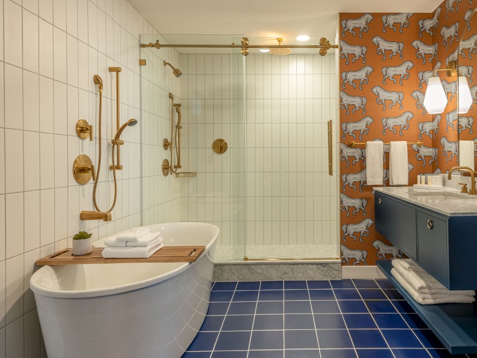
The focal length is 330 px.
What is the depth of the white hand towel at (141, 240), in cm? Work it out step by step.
Opposite edges: (125, 245), (160, 232)
True size ≈ 20.7 cm
Apparent size = √((160 − 125)² + (245 − 232)²) = 37 px
Depth = focal length × true size / apparent size = 330 × 20.7 / 37 = 184.6 cm
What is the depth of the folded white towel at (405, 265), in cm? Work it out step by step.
Opposite edges: (391, 261), (423, 269)
True size ≈ 24.7 cm
Apparent size = √((423 − 391)² + (269 − 261)²) = 33 px
Depth = focal length × true size / apparent size = 330 × 24.7 / 33 = 247.0 cm
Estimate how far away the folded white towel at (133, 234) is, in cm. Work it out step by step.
Opposite edges: (116, 240), (149, 229)
True size ≈ 19.5 cm
Apparent size = √((149 − 116)² + (240 − 229)²) = 35 px
Depth = focal length × true size / apparent size = 330 × 19.5 / 35 = 183.9 cm
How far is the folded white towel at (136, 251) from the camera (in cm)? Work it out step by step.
Opposite edges: (102, 251), (163, 247)
True size ≈ 33.4 cm
Apparent size = √((163 − 102)² + (251 − 247)²) = 61 px
Depth = focal length × true size / apparent size = 330 × 33.4 / 61 = 180.7 cm
